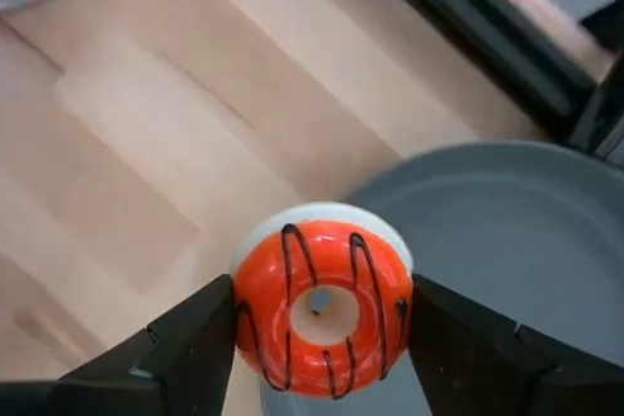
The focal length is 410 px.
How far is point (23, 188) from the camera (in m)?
0.196
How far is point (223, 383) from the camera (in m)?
0.089
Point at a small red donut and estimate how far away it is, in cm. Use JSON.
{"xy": [322, 265], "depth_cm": 9.2}
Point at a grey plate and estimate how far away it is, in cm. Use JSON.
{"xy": [537, 230], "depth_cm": 18.6}
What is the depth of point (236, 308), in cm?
9.6
